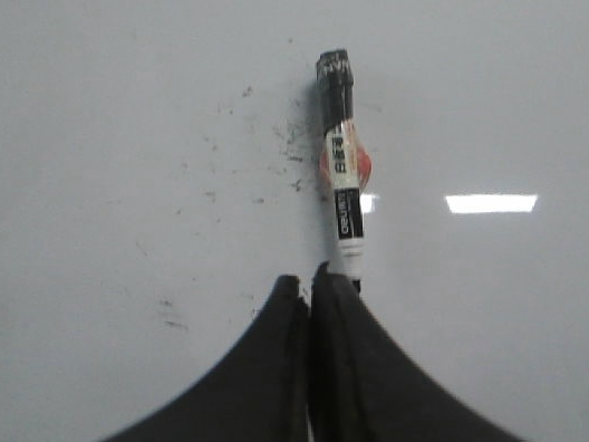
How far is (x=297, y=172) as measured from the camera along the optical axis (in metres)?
0.32

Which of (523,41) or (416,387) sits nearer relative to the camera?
(416,387)

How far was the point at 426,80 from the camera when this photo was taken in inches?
12.73

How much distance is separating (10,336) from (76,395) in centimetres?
5.0

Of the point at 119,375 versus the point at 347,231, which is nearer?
the point at 347,231

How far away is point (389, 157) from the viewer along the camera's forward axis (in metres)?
0.32

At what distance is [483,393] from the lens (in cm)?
31.8

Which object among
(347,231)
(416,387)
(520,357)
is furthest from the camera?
(520,357)

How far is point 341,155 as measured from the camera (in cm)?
29.8

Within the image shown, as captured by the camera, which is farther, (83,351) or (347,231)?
(83,351)

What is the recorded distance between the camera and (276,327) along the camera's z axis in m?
0.10

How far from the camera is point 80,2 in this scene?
33.0 centimetres

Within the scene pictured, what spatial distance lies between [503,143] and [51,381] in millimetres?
295

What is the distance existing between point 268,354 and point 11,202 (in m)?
0.29

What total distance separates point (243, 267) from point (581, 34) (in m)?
0.25

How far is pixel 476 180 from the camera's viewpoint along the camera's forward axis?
0.32 meters

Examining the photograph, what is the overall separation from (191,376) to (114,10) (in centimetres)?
22.1

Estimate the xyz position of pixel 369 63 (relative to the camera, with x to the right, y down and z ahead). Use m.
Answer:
(0.046, -0.095, 0.325)

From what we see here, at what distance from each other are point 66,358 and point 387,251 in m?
0.19

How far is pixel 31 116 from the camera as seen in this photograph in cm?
32.8

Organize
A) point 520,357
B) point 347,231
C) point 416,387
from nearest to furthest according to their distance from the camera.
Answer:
point 416,387
point 347,231
point 520,357

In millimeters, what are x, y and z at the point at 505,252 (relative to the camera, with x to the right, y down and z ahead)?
(124, 19, 319)

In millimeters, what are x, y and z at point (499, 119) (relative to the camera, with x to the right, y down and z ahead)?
(122, -60, 321)
